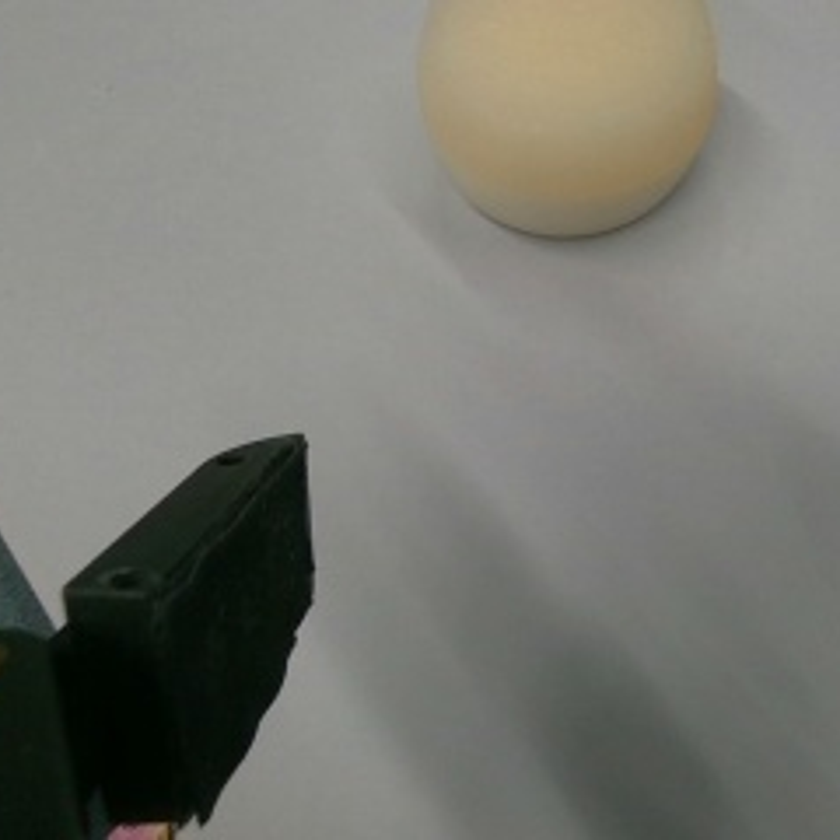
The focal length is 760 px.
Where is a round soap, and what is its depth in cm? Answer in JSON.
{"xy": [565, 82], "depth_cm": 14.7}
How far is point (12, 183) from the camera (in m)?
0.194
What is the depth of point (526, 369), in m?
0.163
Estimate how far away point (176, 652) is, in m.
0.064
